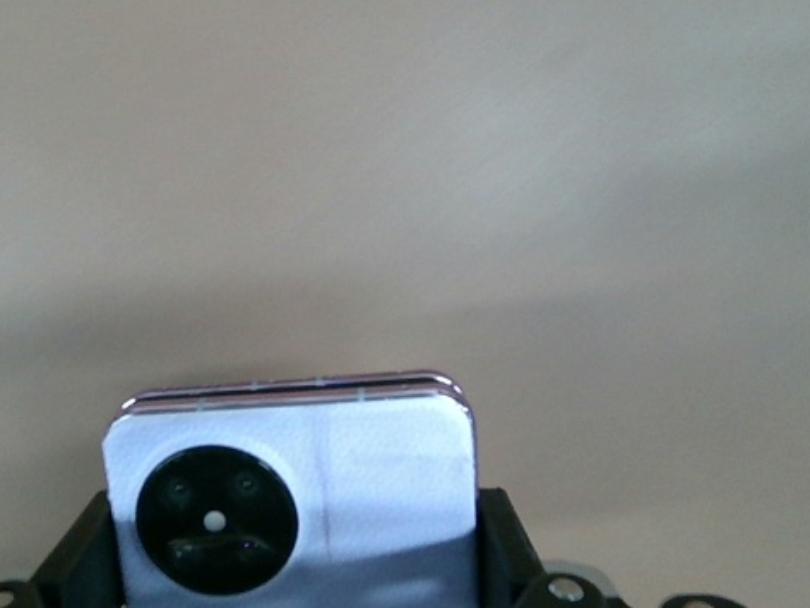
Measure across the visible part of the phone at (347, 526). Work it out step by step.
Real size ≈ 7.2 cm
Edge pixels: (118, 539), (475, 520)
Size in the image = √((475 − 118)² + (539 − 520)²) = 358 px
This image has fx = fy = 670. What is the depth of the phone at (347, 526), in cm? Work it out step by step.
Depth = focal length × real size / size in the image = 670 × 7.2 / 358 = 13.5 cm
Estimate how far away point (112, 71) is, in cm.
25.6
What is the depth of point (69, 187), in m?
0.257
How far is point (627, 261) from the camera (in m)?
0.263
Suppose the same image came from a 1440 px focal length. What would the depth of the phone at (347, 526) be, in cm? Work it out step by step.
Depth = focal length × real size / size in the image = 1440 × 7.2 / 358 = 29.0 cm
